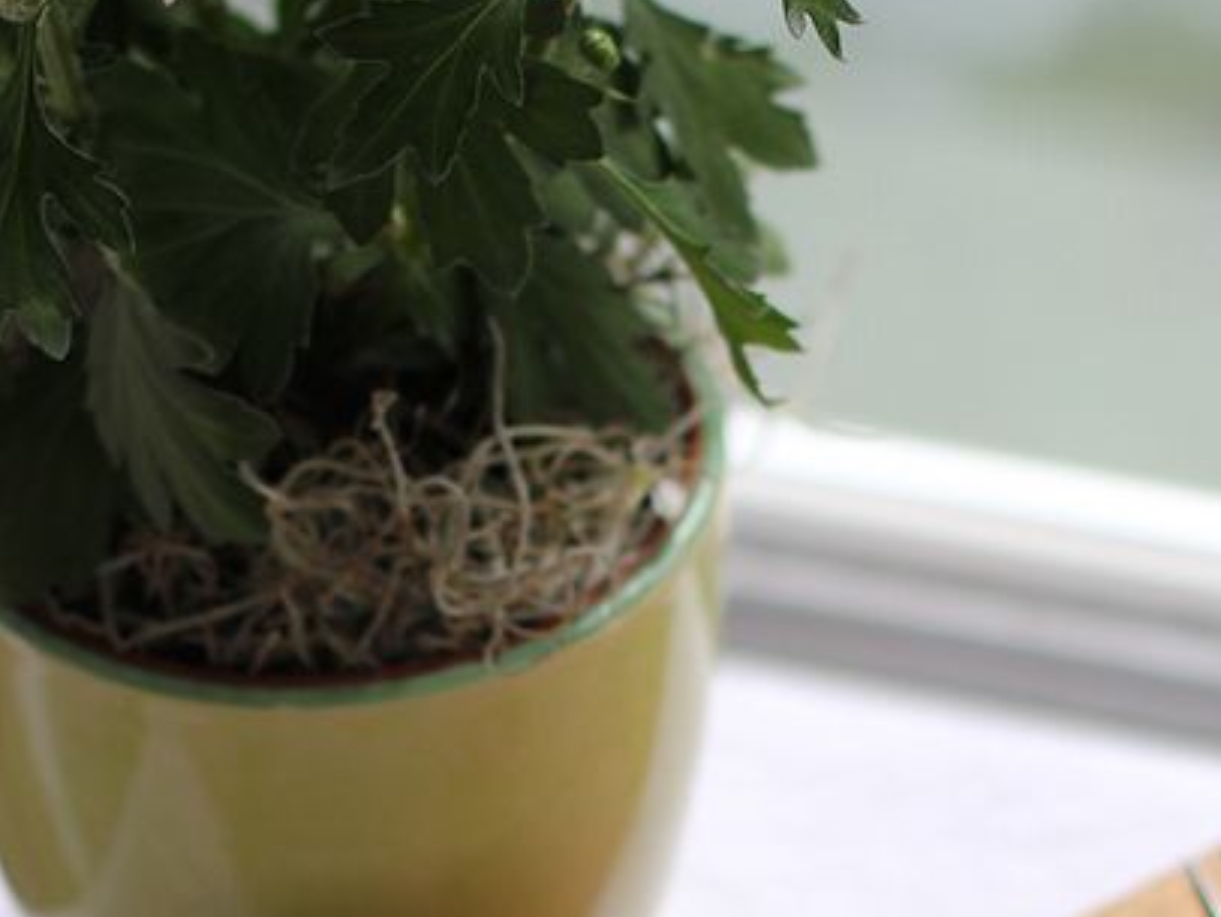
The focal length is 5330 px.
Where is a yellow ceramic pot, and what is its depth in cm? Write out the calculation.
Pixel: (338, 819)
Endpoints: (1, 867), (696, 756)
Apparent size = sqrt((696 - 1)**2 + (867 - 756)**2) = 704 px
True size ~ 12.1 cm
Depth = focal length * true size / apparent size = 5330 * 12.1 / 704 = 91.6 cm
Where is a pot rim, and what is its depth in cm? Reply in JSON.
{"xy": [362, 686], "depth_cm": 89.0}
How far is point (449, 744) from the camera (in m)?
0.901
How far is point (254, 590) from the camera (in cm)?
90.5
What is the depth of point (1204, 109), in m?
1.116
